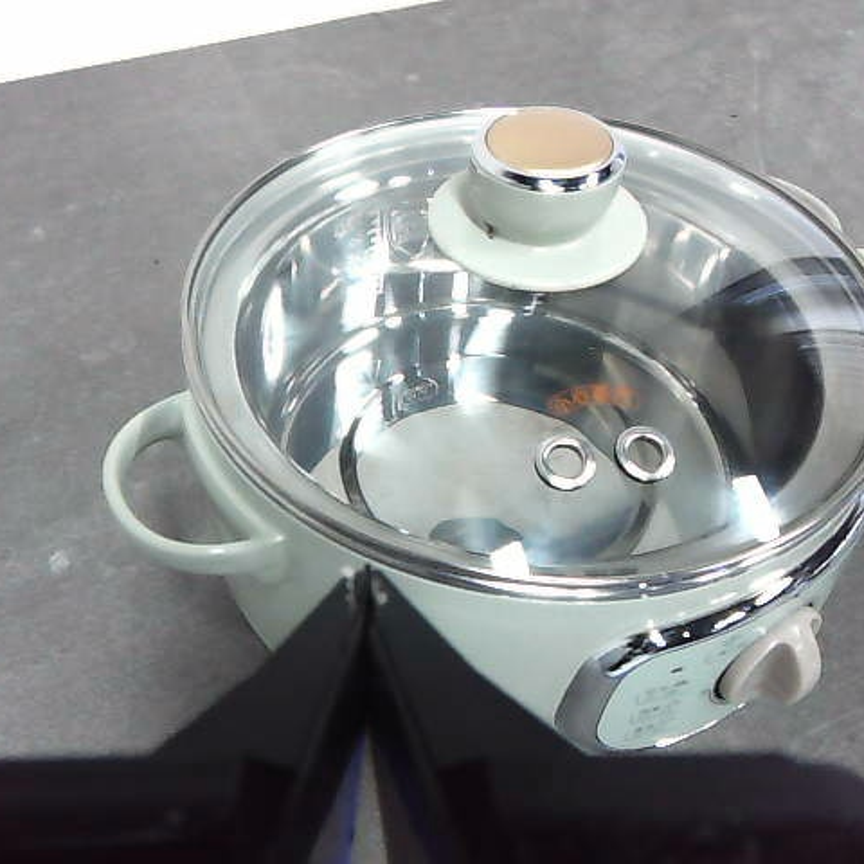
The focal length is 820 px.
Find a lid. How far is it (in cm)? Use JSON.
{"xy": [504, 387], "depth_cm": 35.5}
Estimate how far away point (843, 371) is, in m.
0.268
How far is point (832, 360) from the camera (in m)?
0.274
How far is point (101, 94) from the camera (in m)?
0.669
